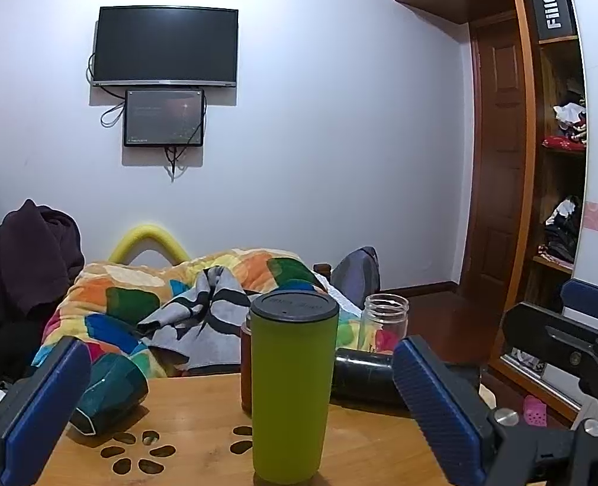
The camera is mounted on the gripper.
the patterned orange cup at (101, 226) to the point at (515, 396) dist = not found
measured depth of the point at (475, 261) = 2.53 metres
dark teal cup (x, y) = (109, 395)
tall green cup (x, y) = (290, 392)
